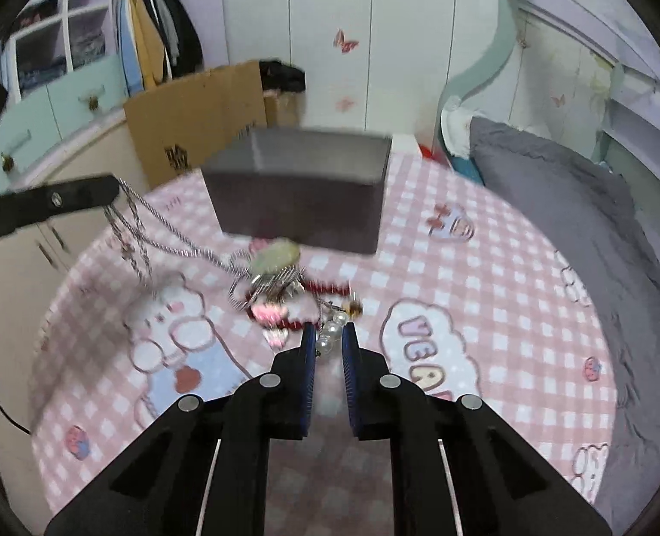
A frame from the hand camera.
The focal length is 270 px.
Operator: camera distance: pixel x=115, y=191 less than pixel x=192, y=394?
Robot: Yes.
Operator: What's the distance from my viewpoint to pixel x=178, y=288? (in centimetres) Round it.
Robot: 19 cm.
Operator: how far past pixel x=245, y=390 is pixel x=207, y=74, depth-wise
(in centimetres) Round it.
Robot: 47 cm.
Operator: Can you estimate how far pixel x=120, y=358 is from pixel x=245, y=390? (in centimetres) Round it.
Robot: 15 cm.
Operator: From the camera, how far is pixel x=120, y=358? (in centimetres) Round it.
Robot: 14 cm.
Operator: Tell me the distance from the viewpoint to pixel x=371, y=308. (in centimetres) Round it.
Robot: 18 cm.
